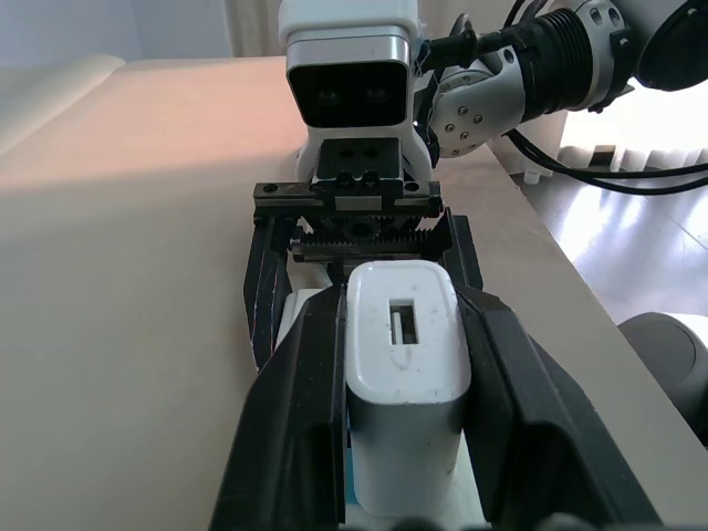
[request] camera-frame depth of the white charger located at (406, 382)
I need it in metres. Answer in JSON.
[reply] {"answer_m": 0.072}
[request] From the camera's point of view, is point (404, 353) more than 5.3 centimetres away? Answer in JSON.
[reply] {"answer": true}
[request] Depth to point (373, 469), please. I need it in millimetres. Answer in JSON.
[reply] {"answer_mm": 82}
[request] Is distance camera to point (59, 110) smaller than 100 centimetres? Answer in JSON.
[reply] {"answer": true}
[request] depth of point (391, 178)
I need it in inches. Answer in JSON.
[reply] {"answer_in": 6.5}
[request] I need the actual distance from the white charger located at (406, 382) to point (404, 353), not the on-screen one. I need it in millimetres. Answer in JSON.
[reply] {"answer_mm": 6}
